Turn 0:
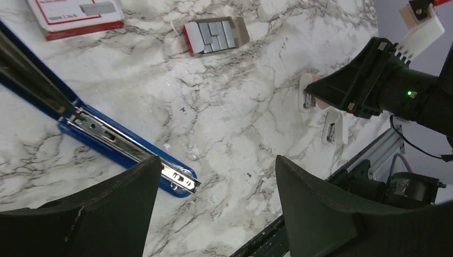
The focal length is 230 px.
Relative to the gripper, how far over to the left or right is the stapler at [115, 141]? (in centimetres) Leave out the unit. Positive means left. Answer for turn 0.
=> 9.5
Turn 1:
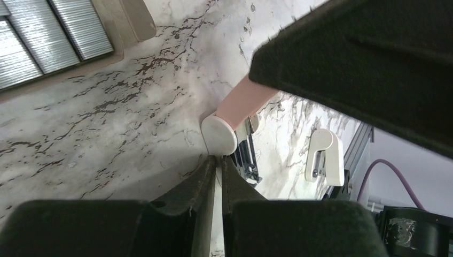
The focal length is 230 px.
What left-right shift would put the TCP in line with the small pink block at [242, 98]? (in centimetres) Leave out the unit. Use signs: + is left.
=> -1.5
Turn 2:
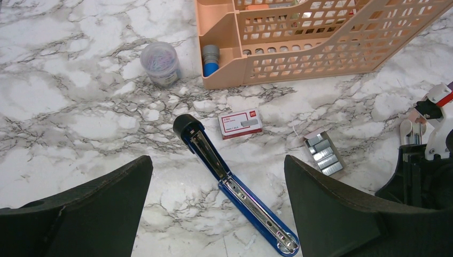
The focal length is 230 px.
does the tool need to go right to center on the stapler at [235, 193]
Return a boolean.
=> True
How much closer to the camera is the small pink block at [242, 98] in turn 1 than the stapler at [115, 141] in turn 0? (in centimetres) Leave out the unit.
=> 8.7
